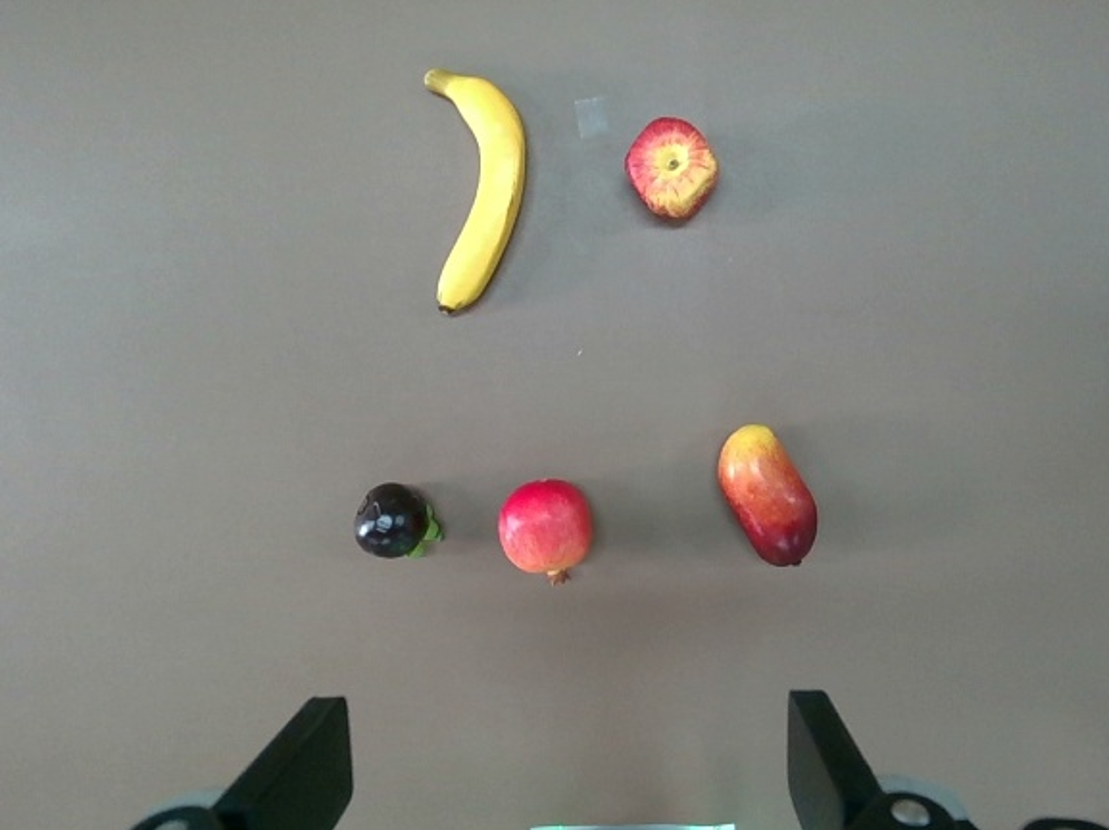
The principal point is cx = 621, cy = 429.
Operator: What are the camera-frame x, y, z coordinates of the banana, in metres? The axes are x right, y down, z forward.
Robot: -0.106, -0.250, 0.578
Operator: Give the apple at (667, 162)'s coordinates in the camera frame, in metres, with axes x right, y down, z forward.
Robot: 0.035, -0.199, 0.554
